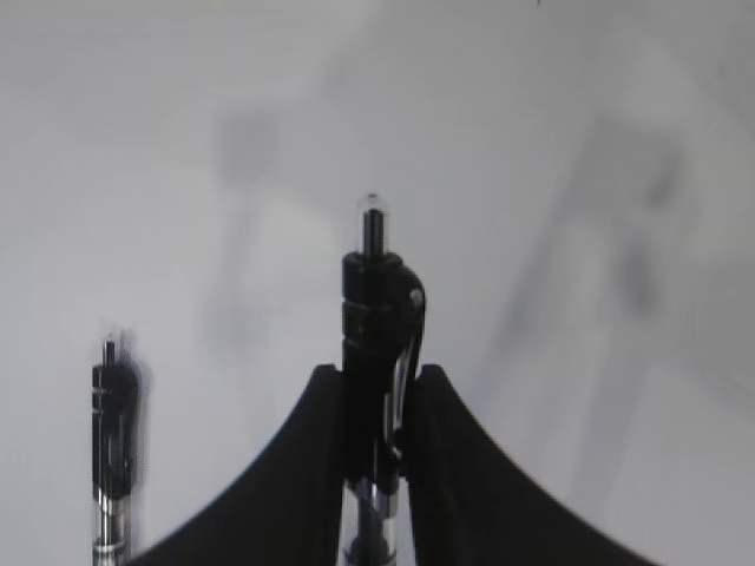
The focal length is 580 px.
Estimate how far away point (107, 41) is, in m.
0.221
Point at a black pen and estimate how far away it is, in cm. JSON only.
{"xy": [113, 380], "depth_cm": 21.8}
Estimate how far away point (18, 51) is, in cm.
22.7
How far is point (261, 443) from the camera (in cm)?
22.0
